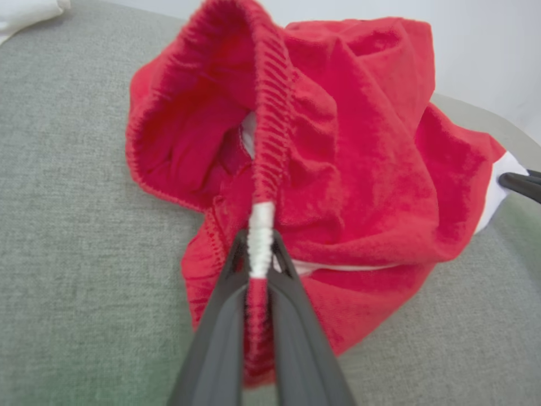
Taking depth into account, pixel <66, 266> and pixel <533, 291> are 24.9 cm apart.
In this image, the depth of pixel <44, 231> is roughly 9.6 cm.
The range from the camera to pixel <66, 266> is 9.3 cm.
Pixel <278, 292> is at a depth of 7.0 cm.
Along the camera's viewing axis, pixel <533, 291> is 17.5 cm out.
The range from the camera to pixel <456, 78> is 68.7 cm.
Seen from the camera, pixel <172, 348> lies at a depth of 9.0 cm.
